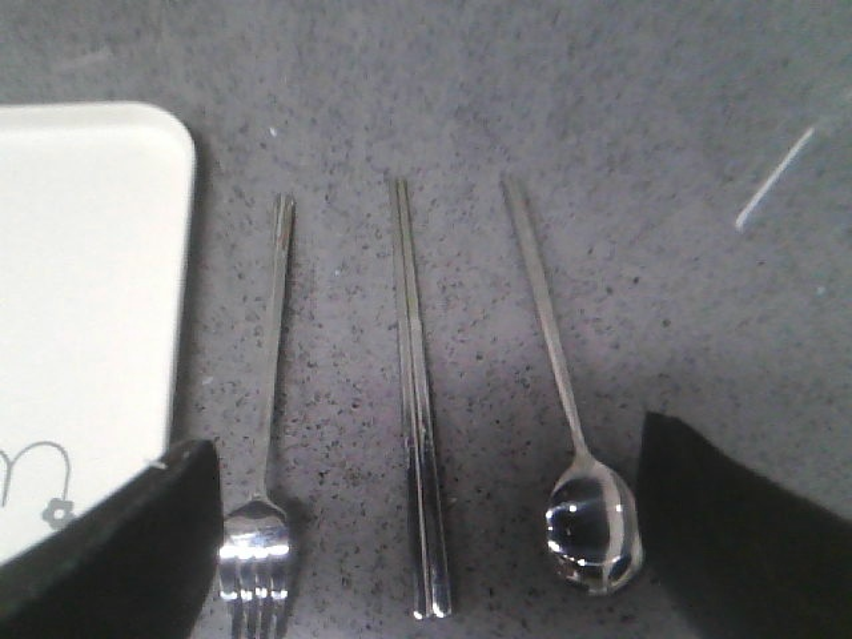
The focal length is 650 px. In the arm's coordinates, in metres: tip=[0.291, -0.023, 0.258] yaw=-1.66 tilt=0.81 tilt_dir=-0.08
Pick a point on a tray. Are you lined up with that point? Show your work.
Tray: at (80, 306)
Spot straight below the gripper: (441, 557)
Error right in the picture ≈ -0.150 m
Error up in the picture ≈ 0.100 m
Picture right, in the arm's axes = (cos(yaw), sin(yaw)) = (cos(-1.66), sin(-1.66)) = (-0.089, -0.996)
Picture up, in the arm's axes = (-sin(yaw), cos(yaw)) = (0.996, -0.089)
Move = error right × picture right + error up × picture up = -0.150 × (-0.089, -0.996) + 0.100 × (0.996, -0.089) = (0.113, 0.141) m
Goal = tip + move = (0.291, -0.023) + (0.113, 0.141) = (0.404, 0.118) m
Distance to move = √(0.113² + 0.141²) = 0.181 m
Lined up (within 0.02 m)? 0.181 ≥ 0.02, so no
